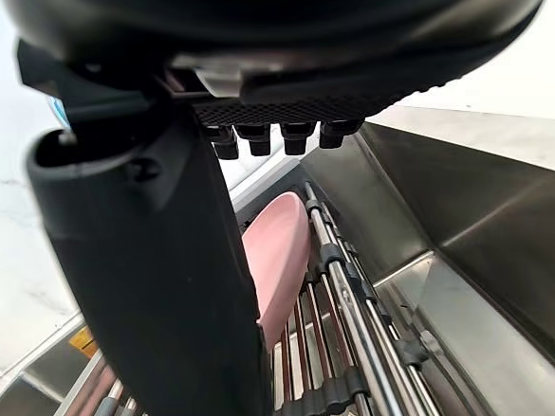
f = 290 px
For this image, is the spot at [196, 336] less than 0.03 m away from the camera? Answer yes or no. No
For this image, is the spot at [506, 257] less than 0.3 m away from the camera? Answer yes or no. Yes
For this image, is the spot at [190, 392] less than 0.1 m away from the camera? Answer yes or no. Yes
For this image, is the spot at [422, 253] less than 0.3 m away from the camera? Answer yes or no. No
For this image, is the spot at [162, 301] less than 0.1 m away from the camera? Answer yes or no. Yes
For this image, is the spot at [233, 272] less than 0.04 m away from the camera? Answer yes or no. No
